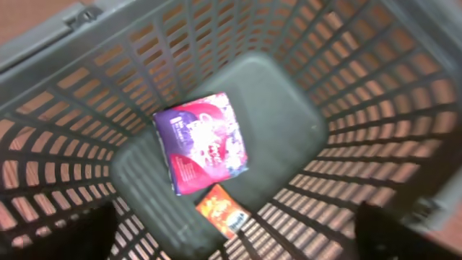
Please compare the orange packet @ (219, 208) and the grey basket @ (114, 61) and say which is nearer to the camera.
The grey basket, it seems.
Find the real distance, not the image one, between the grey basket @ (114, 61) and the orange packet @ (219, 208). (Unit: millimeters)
Around 253 mm.
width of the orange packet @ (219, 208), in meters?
0.047 m, roughly.
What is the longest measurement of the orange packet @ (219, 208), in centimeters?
It comes to about 7.4 cm.
